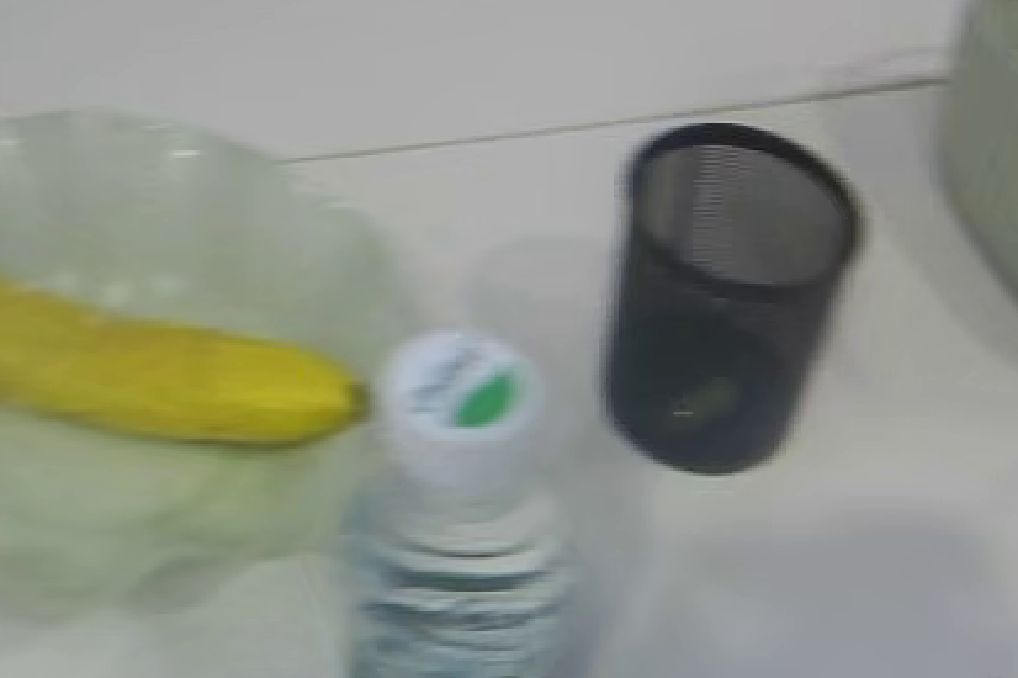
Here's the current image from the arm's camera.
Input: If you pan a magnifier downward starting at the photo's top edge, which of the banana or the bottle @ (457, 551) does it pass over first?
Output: The banana.
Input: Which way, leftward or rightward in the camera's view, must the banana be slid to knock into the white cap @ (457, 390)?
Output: Rightward.
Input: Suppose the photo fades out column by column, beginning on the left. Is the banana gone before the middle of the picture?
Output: Yes.
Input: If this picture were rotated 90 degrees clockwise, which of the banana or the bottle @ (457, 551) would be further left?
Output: The bottle.
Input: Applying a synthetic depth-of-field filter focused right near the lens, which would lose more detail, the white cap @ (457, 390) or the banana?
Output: The banana.
